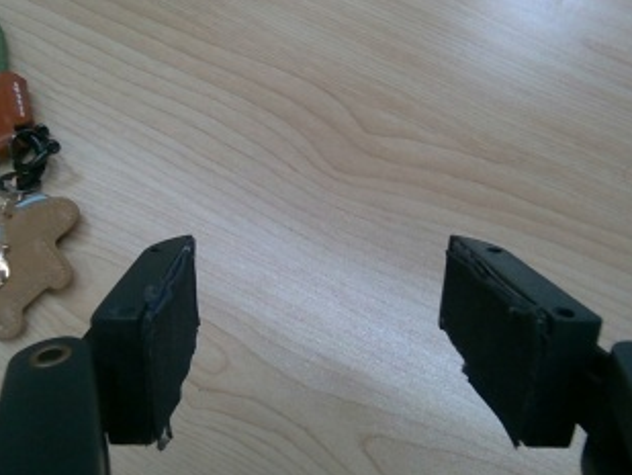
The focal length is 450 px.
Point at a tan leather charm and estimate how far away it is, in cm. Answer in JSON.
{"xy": [33, 220], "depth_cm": 17.8}
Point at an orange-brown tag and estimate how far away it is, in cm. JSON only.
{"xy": [1, 95], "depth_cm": 19.3}
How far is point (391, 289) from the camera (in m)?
0.174
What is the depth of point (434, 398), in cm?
15.8
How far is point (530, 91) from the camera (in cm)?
21.2
